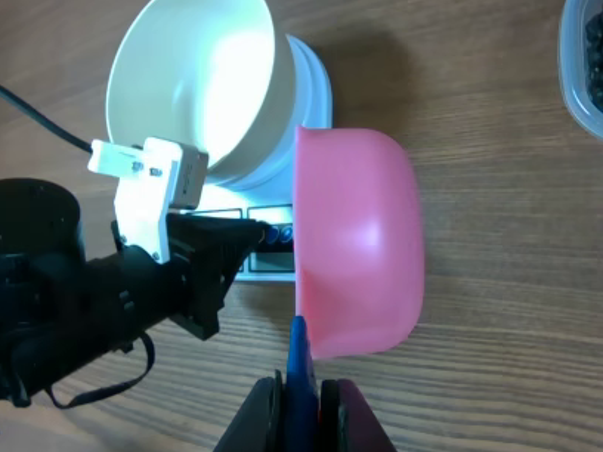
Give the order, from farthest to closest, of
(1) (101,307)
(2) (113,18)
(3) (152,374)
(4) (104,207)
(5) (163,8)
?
(2) (113,18) → (4) (104,207) → (3) (152,374) → (5) (163,8) → (1) (101,307)

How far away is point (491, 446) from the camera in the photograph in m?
0.31

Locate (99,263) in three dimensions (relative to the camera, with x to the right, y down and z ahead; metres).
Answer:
(-0.125, 0.023, 0.298)

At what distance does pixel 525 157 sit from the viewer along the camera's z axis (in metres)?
0.33

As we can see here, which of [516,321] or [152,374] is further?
[152,374]

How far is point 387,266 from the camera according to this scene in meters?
0.12

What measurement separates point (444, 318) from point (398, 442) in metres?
0.10

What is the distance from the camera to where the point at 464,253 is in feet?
1.11

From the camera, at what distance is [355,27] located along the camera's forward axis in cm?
41.1

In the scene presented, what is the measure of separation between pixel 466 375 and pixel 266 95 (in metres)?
0.23

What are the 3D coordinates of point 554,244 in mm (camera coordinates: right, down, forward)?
(166, 12, 310)

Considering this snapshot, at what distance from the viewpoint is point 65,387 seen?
0.54 m

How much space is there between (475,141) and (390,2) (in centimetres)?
14.5

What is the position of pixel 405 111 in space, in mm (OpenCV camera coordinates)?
(82, -90, 377)

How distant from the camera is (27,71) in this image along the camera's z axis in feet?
2.21

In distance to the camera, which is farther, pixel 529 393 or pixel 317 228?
pixel 529 393

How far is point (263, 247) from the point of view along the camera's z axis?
40.3cm

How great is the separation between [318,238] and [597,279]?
258 mm

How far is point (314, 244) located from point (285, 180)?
285mm

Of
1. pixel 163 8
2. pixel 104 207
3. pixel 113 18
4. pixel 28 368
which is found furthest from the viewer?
pixel 113 18

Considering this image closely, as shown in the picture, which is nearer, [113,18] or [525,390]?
[525,390]

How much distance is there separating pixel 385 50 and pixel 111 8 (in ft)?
1.26

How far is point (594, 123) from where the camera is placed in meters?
0.24
